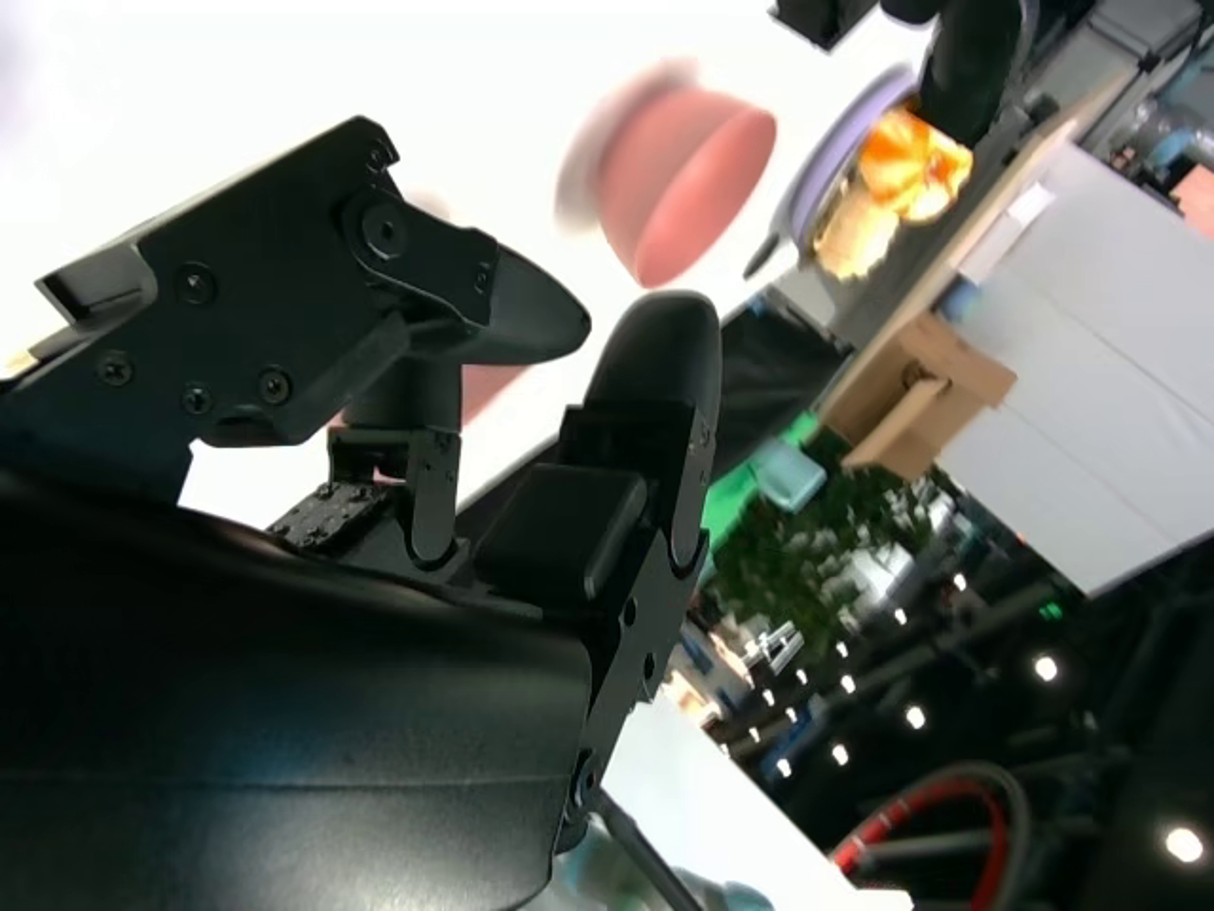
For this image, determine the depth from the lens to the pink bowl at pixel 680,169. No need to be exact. 37 cm
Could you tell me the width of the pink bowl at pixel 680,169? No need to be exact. 10 cm
